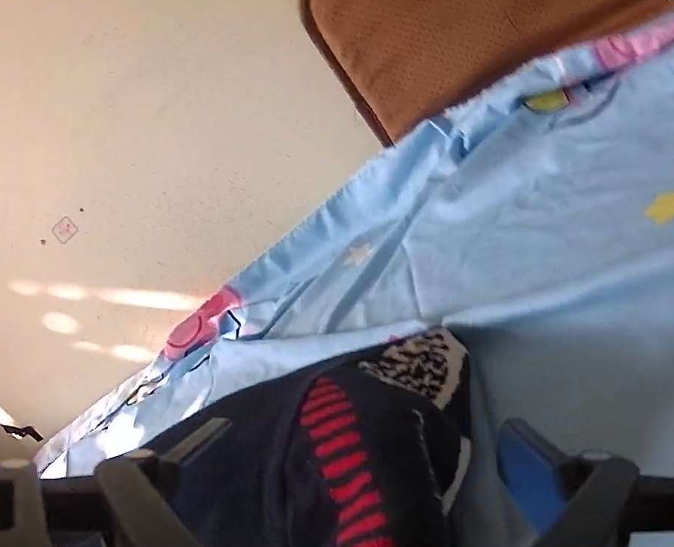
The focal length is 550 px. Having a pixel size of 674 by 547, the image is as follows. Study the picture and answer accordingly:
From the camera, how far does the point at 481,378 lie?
26.8cm

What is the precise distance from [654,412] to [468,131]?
36.0 centimetres

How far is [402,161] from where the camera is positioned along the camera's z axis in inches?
21.31

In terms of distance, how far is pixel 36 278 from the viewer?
65.0 cm

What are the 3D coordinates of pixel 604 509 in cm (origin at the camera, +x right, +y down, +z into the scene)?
(3.9, 3.5, 7.0)

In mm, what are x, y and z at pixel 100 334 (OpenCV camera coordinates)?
(-313, 78, 686)

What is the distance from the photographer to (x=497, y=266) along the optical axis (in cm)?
33.7

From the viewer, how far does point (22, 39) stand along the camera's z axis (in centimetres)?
51.0

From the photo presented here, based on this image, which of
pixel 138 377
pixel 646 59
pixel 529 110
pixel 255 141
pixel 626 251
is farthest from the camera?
pixel 138 377

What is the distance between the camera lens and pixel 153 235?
618mm

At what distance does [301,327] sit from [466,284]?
0.591ft

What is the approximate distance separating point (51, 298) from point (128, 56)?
13.09 inches

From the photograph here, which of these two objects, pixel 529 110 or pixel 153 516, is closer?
pixel 153 516

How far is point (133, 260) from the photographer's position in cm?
63.4

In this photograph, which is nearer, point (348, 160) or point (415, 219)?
point (415, 219)

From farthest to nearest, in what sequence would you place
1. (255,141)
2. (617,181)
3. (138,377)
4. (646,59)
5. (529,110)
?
(138,377), (255,141), (529,110), (646,59), (617,181)

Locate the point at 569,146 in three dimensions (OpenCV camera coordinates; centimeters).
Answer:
(17.3, -9.7, 38.5)

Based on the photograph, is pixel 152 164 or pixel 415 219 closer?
pixel 415 219

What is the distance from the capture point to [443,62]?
0.49 meters

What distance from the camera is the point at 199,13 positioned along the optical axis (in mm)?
501

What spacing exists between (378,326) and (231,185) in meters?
0.29

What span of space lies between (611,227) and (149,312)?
548 millimetres

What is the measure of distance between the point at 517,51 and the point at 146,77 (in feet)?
1.22
